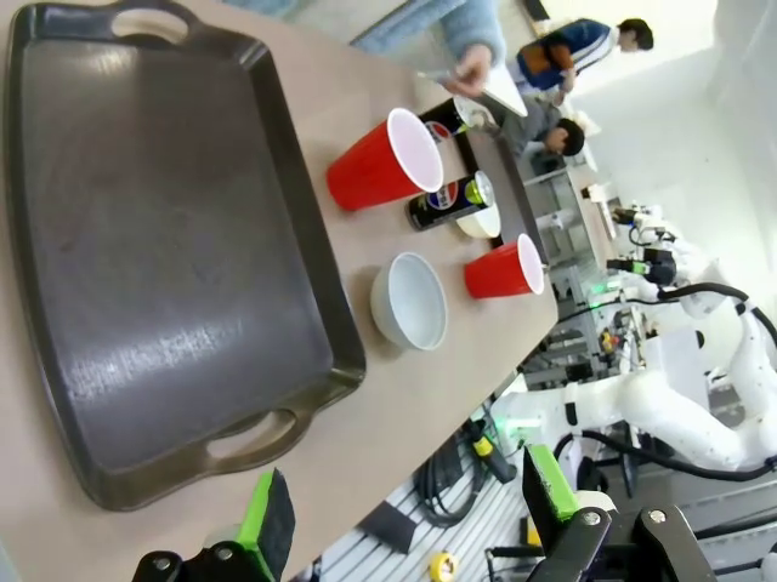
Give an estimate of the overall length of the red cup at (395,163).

12.3 cm

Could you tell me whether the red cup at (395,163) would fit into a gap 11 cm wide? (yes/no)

yes

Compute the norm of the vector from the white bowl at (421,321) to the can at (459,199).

16.6 cm

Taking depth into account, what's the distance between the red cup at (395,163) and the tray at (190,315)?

23.8 cm

